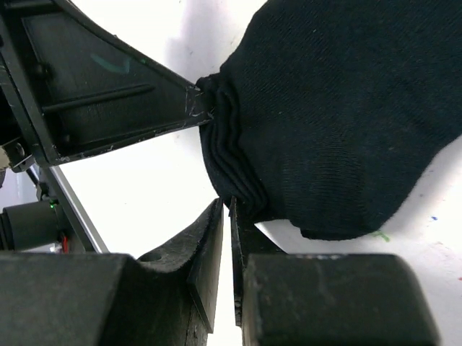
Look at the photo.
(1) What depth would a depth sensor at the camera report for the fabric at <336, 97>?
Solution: 11.0 centimetres
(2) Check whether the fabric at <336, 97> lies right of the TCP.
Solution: yes
